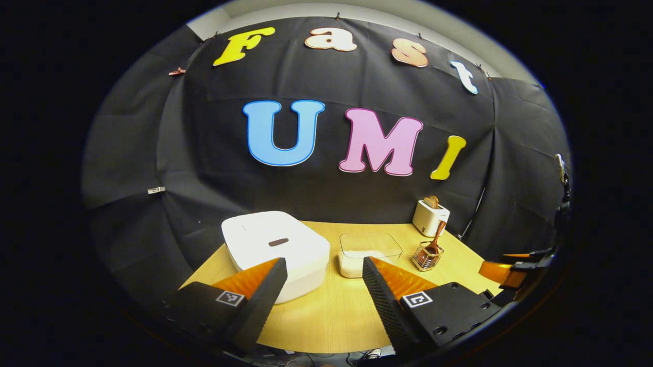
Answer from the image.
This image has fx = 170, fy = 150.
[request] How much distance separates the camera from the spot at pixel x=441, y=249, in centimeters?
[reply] 45.1 cm.
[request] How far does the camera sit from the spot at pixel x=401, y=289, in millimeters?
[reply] 80 mm.
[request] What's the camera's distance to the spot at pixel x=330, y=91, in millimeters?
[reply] 555 mm.
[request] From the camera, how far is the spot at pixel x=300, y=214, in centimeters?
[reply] 80.6 cm.
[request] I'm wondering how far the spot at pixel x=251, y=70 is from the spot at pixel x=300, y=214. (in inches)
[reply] 32.3 in.
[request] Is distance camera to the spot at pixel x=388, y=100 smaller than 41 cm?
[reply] No.
